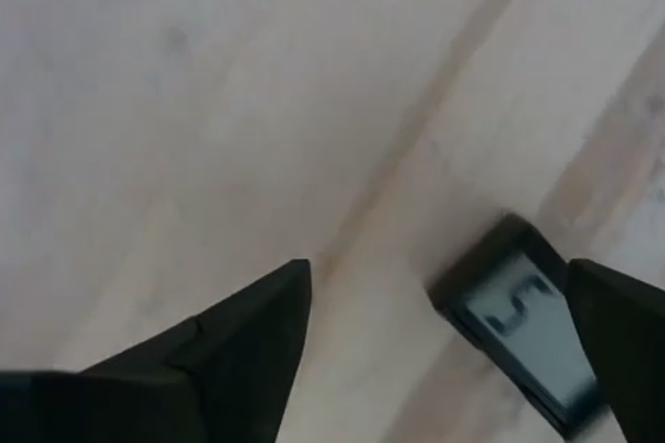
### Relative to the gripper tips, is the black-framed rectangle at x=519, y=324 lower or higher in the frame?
lower

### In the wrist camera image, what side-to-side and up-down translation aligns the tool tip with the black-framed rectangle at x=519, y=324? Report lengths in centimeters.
2.4 to the right; 2.1 down

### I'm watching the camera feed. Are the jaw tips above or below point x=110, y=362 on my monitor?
above

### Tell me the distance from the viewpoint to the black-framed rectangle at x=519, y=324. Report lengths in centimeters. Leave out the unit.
12.6

